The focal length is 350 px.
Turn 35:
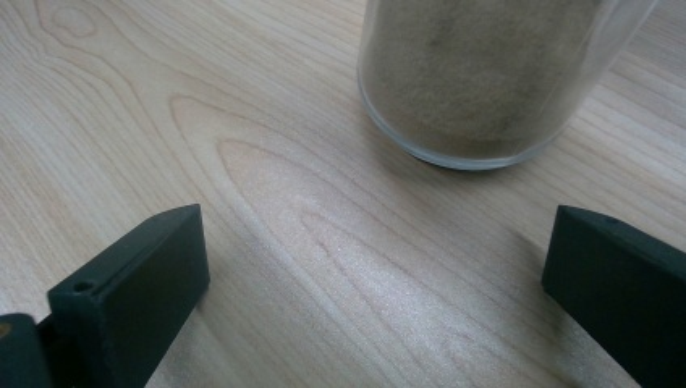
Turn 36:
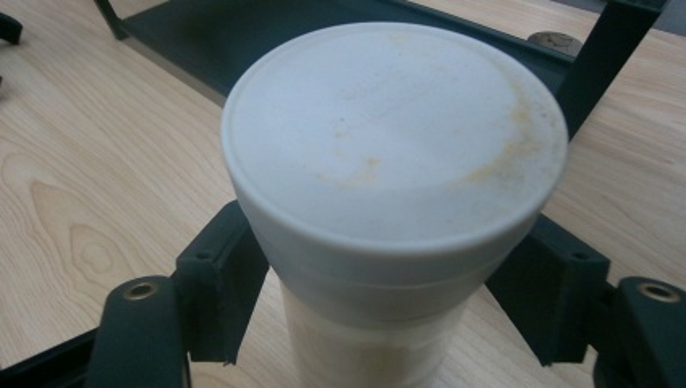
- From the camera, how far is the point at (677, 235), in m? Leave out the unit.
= 0.154
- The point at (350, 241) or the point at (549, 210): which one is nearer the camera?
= point at (350, 241)
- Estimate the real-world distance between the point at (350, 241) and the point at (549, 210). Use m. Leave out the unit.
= 0.149
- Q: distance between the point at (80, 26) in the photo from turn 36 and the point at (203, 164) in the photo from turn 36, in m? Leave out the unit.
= 0.218
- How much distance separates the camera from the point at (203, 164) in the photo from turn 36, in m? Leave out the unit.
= 0.190
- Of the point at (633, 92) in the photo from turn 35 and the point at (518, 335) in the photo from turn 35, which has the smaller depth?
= point at (518, 335) in the photo from turn 35
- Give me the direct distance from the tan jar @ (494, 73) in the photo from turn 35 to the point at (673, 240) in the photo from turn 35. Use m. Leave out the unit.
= 0.061
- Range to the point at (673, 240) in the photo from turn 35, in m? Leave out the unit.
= 0.080
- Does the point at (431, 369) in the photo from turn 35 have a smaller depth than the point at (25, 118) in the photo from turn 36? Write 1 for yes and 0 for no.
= 1
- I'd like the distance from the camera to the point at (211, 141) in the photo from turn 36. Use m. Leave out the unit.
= 0.201
